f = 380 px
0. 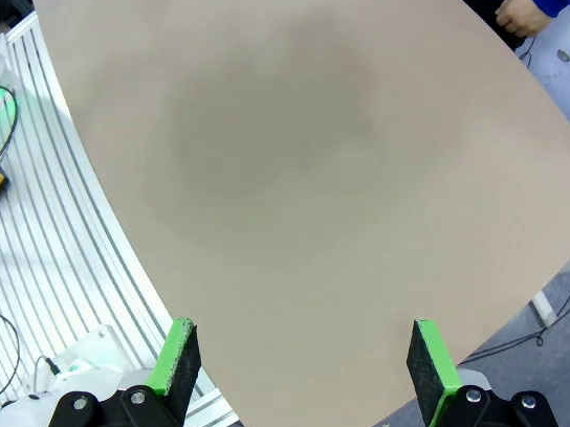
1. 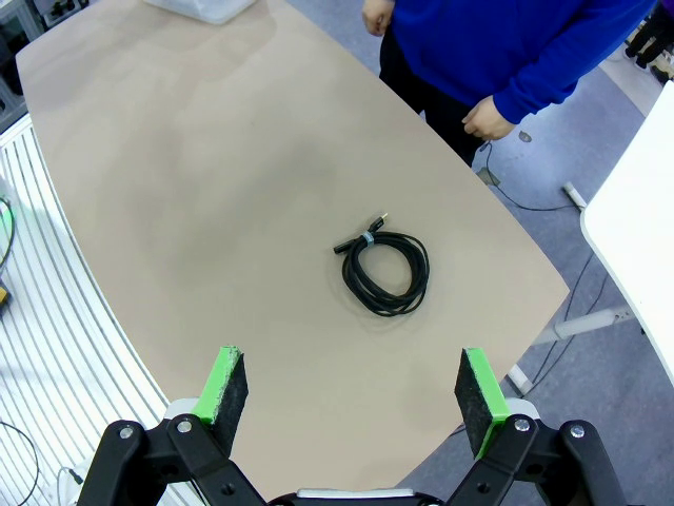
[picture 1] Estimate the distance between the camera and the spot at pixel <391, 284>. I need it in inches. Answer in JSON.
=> {"estimate_in": 21.4}
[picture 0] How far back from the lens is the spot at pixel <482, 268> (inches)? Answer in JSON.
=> {"estimate_in": 16.0}
